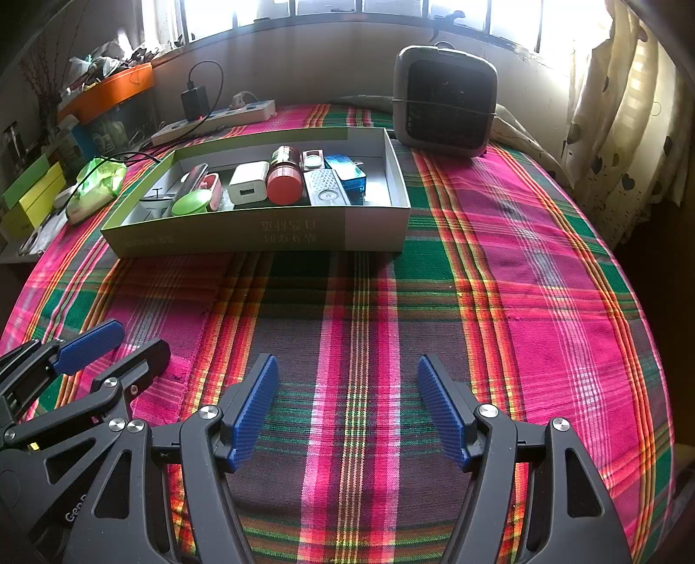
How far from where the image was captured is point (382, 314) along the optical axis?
0.14 metres

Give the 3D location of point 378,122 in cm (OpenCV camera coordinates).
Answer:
(5.1, -26.3, 35.3)

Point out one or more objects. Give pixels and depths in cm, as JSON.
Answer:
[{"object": "charger", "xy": [248, 182], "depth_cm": 19.2}, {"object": "grey fan heater", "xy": [443, 102], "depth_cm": 21.8}, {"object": "bottle", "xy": [285, 180], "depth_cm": 18.1}]

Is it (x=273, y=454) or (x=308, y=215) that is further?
(x=308, y=215)

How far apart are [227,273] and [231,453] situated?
12.3 cm

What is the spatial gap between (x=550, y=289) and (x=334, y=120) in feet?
1.23

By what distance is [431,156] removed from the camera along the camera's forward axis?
26.5cm

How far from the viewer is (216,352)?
127 millimetres

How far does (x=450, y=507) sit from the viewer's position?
0.261 feet

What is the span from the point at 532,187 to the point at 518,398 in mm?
263

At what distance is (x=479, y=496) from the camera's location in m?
0.04

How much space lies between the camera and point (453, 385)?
8.8 centimetres

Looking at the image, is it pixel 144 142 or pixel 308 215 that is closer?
pixel 308 215

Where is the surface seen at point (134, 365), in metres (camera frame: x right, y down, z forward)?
(-0.102, 0.036, 0.096)

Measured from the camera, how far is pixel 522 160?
0.30m

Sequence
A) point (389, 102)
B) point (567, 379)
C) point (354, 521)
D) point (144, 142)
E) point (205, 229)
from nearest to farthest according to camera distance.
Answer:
point (354, 521) < point (567, 379) < point (205, 229) < point (389, 102) < point (144, 142)

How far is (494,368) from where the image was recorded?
11.9 cm

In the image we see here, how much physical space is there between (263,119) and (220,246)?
0.34 meters
